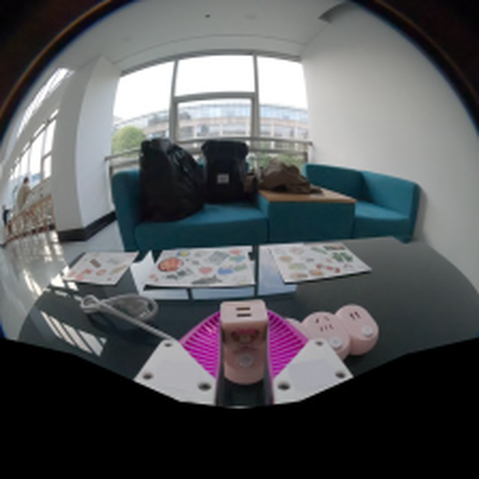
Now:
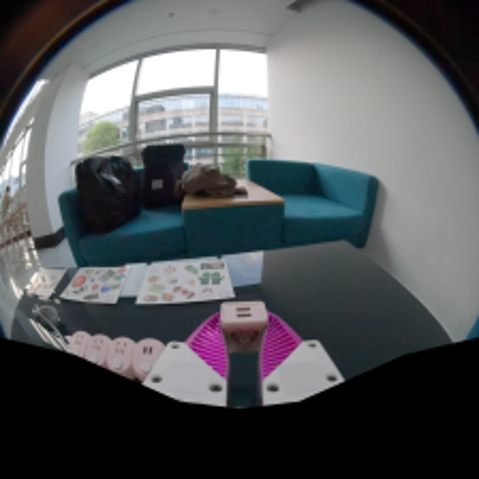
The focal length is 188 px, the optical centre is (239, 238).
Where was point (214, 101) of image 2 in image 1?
[256, 107]
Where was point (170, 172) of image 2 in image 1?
[236, 167]
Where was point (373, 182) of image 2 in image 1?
[416, 189]
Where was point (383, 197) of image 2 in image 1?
[425, 203]
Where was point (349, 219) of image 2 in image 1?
[400, 221]
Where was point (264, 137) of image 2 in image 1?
[305, 145]
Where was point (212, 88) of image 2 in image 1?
[253, 94]
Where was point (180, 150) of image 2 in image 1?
[243, 148]
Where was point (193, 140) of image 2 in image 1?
hidden
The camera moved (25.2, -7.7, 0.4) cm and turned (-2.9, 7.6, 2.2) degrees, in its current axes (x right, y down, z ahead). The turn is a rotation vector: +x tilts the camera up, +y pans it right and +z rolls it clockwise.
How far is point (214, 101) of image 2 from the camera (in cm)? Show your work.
Match in image 1: (256, 107)
Lens distortion: too large to triangulate
Depth ≈ 233.0 cm
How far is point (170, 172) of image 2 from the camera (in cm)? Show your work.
Match in image 1: (236, 167)
Lens distortion: too large to triangulate
Depth ≈ 107.8 cm
